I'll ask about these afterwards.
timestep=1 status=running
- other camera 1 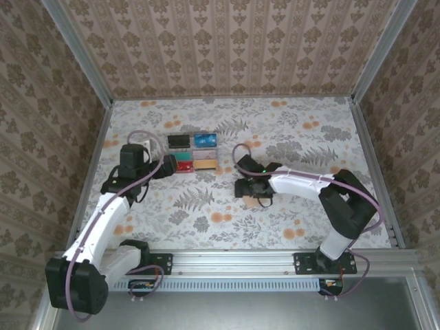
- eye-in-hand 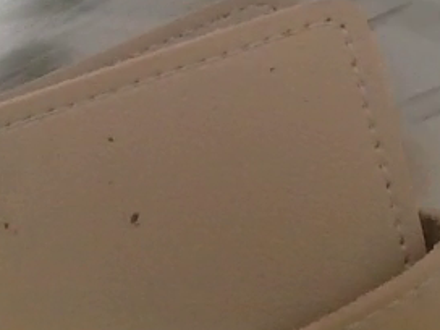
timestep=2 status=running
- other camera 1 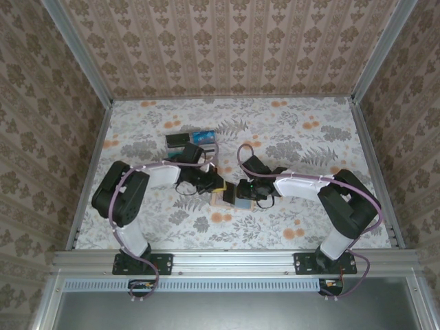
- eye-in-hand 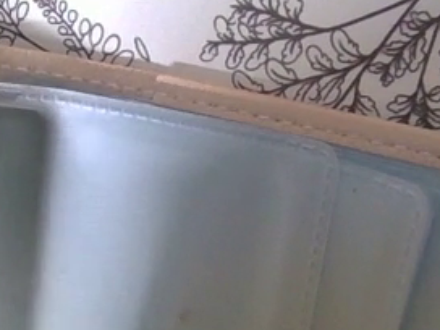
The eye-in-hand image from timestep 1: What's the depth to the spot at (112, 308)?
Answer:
About 4 inches.
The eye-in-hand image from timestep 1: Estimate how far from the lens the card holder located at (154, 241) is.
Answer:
About 3 inches.
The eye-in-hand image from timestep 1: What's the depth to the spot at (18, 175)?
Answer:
About 3 inches.
